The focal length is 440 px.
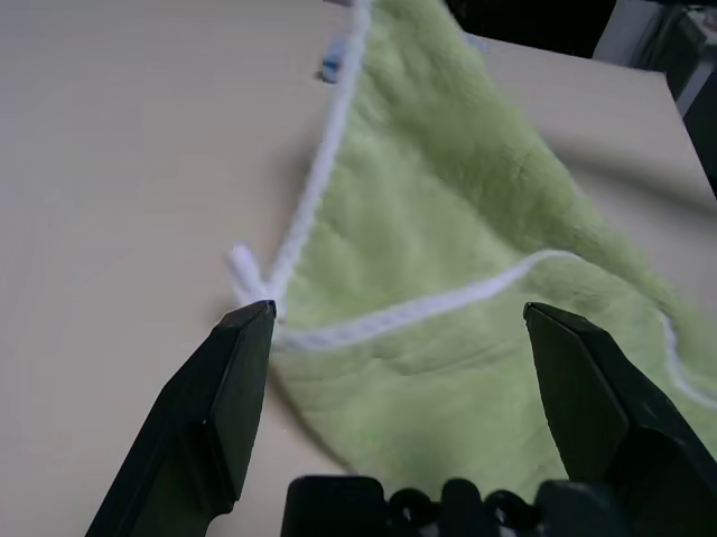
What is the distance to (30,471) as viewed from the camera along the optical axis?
0.183 metres

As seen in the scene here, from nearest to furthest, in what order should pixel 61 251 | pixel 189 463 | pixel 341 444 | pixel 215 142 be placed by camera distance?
pixel 189 463
pixel 341 444
pixel 61 251
pixel 215 142

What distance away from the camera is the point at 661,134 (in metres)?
0.535

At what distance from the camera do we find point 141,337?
239 mm

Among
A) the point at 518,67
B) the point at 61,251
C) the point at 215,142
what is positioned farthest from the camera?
the point at 518,67

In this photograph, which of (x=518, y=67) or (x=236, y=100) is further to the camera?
(x=518, y=67)

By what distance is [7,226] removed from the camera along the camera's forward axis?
0.961 feet

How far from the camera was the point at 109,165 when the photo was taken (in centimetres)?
35.8

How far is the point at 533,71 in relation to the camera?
26.21 inches

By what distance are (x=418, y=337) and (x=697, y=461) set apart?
0.566 ft

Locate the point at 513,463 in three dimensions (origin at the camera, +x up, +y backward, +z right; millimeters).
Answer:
(-91, -207, 73)

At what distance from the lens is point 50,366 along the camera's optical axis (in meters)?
0.220

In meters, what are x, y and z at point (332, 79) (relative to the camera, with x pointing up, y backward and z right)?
(0.236, -0.536, -0.032)

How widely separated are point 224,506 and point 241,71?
554 mm

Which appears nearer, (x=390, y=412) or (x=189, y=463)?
(x=189, y=463)

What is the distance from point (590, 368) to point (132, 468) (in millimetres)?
85

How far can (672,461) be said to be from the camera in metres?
0.069

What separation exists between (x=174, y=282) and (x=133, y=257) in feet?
0.121

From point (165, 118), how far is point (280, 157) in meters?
0.133

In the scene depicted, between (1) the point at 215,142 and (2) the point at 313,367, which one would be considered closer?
(2) the point at 313,367

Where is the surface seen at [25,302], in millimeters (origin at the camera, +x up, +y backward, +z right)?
(-17, -248, -190)

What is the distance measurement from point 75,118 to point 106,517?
458 mm

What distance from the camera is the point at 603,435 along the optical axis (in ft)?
0.263
